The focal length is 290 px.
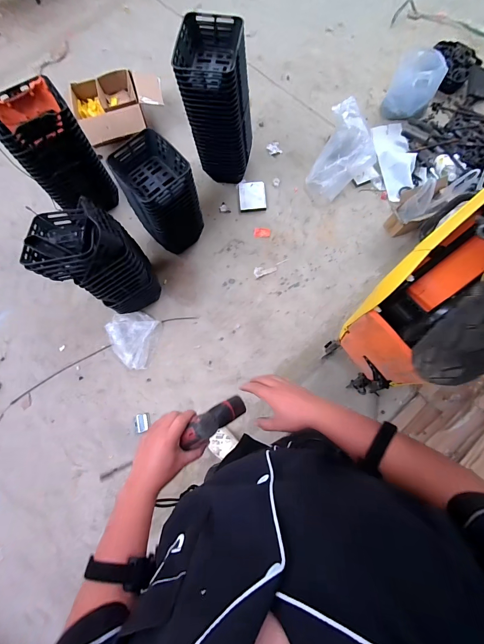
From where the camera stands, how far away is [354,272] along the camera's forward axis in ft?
6.084

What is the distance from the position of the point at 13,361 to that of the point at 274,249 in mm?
1657

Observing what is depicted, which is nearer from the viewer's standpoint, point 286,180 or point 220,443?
point 220,443

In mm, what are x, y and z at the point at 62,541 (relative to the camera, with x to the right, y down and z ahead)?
(-875, 1073, 1412)

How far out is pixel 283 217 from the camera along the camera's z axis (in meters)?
1.911

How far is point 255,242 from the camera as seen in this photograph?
6.089 feet

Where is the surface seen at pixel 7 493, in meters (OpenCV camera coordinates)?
(-1.165, 0.852, 1.440)

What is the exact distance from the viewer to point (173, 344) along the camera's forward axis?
1679mm

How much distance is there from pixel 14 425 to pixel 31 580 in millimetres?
727

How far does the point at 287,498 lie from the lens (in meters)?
0.285

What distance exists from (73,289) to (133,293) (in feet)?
1.711

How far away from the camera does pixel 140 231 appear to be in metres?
2.013

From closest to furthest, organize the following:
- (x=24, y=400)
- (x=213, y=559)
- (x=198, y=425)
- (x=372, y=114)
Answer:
(x=213, y=559)
(x=198, y=425)
(x=24, y=400)
(x=372, y=114)

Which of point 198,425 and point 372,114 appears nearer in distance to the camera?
point 198,425

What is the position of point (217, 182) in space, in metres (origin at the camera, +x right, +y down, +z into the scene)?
(-0.172, -0.972, 2.032)

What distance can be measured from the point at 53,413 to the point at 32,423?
0.119 metres

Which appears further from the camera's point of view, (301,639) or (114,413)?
(114,413)

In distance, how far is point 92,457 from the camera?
1.514 m

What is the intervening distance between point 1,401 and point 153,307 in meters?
0.958

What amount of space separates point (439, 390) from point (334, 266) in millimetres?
924

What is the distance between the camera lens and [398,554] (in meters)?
0.203

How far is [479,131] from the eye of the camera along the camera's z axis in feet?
6.676

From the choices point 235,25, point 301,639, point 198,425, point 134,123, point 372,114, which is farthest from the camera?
point 372,114
